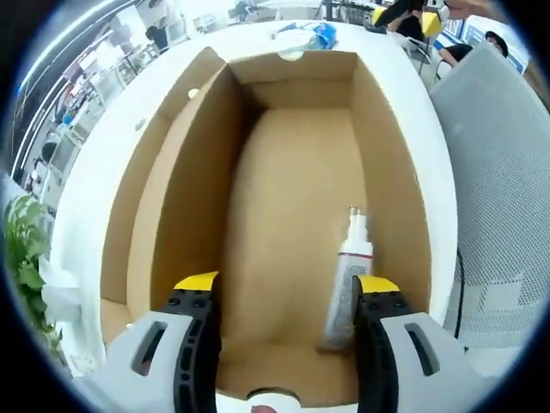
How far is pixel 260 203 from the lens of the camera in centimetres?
18.1

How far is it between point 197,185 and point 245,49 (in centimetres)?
45.7

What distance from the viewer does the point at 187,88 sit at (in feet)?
0.63

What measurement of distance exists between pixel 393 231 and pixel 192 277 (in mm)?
138

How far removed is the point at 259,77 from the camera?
18.2cm

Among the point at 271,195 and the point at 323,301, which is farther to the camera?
the point at 271,195

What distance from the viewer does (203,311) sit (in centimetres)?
6.7

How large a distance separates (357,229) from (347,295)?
0.05 metres

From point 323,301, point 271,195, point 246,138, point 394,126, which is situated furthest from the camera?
point 246,138

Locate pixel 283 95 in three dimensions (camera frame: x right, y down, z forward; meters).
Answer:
(0.001, -0.135, 0.210)

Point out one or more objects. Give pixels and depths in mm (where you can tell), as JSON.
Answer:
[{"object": "white spray bottle", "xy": [346, 275], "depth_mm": 123}, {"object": "grey mesh chair", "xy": [494, 172]}, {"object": "open cardboard shoe box", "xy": [185, 181], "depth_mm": 121}]

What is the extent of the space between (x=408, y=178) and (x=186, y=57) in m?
0.76

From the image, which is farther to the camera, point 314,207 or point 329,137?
point 329,137

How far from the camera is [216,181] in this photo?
167 millimetres

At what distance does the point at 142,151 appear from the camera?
7.87 inches

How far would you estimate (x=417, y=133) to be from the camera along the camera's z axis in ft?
0.64

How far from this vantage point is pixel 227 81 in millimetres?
167

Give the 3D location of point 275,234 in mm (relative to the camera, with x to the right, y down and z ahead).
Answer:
(-7, 32, 168)
